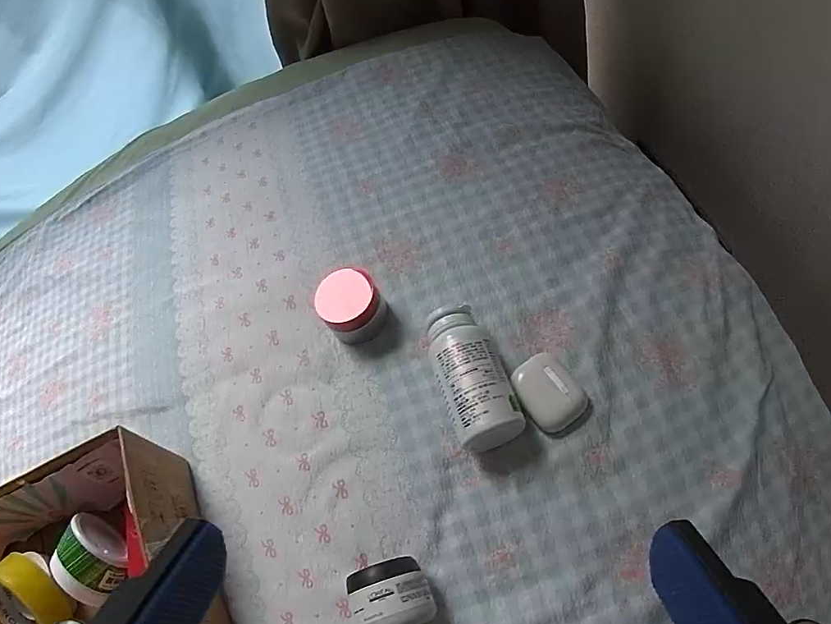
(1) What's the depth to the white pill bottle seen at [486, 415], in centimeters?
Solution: 34.1 cm.
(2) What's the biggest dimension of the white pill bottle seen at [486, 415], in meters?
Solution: I'd say 0.113 m.
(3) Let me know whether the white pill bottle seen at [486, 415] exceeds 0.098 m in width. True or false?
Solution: false
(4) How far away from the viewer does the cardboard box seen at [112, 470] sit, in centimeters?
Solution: 36.5 cm, roughly.
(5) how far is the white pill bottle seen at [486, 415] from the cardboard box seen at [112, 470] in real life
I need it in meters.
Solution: Just about 0.318 m.
